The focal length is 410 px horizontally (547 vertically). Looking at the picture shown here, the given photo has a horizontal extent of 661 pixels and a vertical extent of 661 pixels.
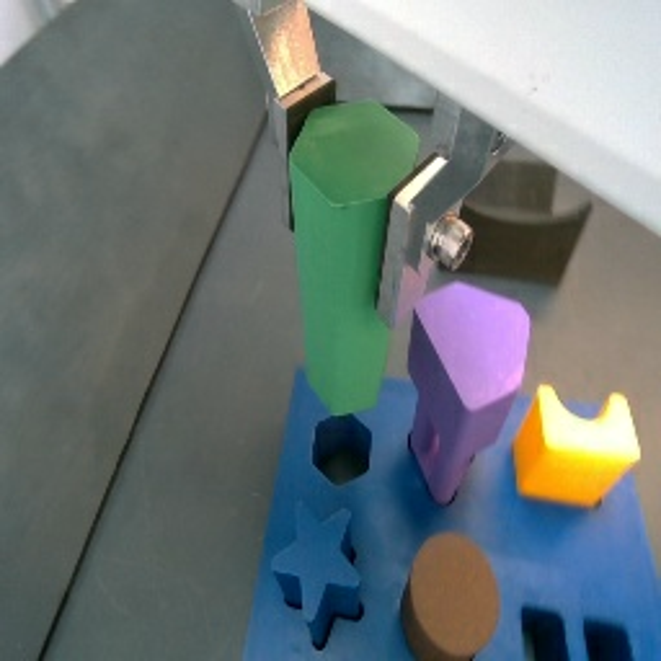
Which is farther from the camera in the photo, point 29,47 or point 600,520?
point 29,47

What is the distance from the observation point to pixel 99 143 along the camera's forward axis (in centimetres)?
38.4

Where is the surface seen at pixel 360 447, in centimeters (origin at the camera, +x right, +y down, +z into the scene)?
(2.9, 6.7, 31.6)

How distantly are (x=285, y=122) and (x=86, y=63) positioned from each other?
365mm

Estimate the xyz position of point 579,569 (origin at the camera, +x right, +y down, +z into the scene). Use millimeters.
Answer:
(150, 103, 234)

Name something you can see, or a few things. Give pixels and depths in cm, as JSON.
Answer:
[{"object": "brown cylinder", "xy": [450, 602], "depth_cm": 18.5}, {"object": "purple peg", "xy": [460, 380], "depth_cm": 18.2}]

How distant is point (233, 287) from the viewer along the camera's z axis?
428 millimetres

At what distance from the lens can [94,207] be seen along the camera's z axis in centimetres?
36.7

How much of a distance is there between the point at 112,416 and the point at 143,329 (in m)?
0.068

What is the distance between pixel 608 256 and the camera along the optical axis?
41.3 centimetres

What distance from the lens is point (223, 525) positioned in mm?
309

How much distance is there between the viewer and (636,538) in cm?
24.0

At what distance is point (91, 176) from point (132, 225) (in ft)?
0.154

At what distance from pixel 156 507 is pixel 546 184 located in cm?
45.3

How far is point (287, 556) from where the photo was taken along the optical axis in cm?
20.0

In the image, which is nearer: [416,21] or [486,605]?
[416,21]

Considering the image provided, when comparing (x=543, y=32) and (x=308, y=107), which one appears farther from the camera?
(x=308, y=107)

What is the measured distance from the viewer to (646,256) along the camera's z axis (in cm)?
41.0
